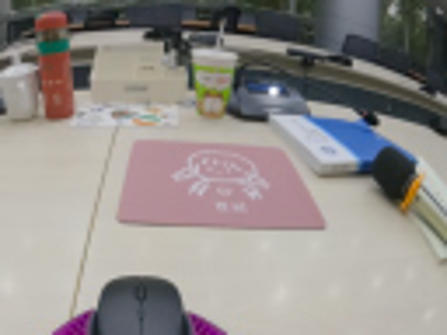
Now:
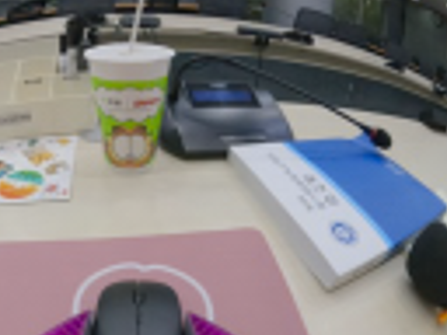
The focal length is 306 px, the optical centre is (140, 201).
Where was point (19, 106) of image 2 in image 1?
[139, 81]
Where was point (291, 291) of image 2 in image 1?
[298, 171]
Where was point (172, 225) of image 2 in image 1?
[236, 141]
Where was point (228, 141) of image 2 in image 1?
[269, 111]
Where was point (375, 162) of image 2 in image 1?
[365, 132]
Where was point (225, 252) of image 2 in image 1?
[263, 153]
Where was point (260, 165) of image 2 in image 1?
[286, 123]
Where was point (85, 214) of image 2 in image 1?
[188, 134]
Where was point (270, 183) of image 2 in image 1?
[290, 129]
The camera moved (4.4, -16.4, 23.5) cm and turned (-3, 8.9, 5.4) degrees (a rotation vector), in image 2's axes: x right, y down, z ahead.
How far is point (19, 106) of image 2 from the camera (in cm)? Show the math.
Match in image 1: (139, 81)
Lens distortion: too large to triangulate
Depth by eye ≈ 38.7 cm
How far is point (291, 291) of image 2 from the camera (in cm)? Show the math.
Match in image 1: (298, 171)
Lens distortion: too large to triangulate
Depth by eye ≈ 22.5 cm
